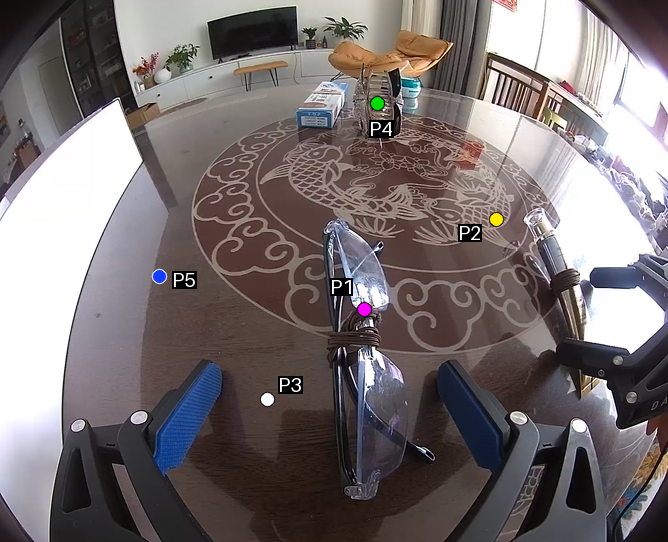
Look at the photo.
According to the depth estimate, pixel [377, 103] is 8.3 in from the camera.
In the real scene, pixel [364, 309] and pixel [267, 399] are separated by 2.4 in, point to point.
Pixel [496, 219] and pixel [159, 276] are 10.1 in apart.
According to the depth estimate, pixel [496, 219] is 6.8 in from the camera.
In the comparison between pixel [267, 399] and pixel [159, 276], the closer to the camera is pixel [267, 399].
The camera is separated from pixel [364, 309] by 3.9 in.
